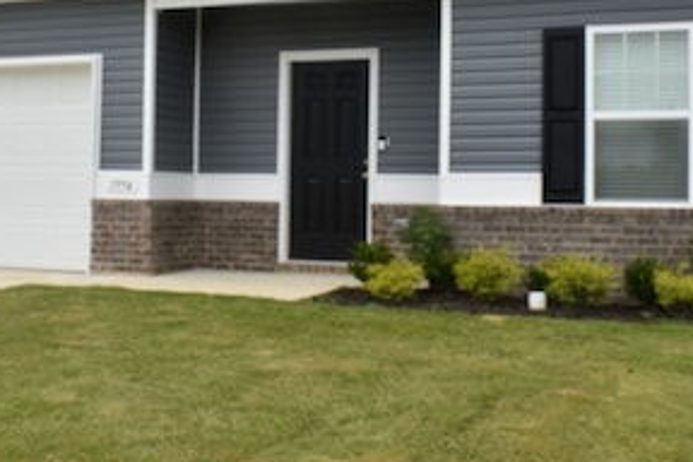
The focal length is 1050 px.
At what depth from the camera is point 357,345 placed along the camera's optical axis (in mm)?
6872

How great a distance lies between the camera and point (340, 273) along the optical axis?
440 inches

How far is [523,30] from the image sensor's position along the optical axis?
30.7 ft

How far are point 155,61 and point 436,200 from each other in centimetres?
329

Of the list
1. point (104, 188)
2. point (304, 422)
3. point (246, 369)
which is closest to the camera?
point (304, 422)

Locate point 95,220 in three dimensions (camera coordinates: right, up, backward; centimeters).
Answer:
(-264, 12, -1095)

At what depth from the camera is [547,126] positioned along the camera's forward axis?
9.25 metres

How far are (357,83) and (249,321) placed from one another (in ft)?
13.9

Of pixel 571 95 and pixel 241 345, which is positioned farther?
pixel 571 95

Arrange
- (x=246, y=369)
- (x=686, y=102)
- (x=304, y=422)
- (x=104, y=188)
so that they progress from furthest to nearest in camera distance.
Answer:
(x=104, y=188)
(x=686, y=102)
(x=246, y=369)
(x=304, y=422)

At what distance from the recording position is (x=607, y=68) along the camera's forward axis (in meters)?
9.15

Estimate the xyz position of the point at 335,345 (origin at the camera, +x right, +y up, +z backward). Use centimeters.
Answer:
(-7, -73, -686)

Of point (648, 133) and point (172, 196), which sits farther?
point (172, 196)

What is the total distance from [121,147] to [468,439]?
277 inches

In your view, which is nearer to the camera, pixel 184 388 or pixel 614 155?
pixel 184 388

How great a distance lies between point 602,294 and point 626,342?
1.63 m

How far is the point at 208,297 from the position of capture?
889 centimetres

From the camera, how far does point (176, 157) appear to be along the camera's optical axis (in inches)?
446

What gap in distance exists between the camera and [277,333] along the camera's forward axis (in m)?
7.25

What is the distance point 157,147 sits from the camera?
10.9m

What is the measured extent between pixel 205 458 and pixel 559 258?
5403mm

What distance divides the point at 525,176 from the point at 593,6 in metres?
1.61

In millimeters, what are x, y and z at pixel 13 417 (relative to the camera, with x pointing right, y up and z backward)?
(-1543, -859, -4869)
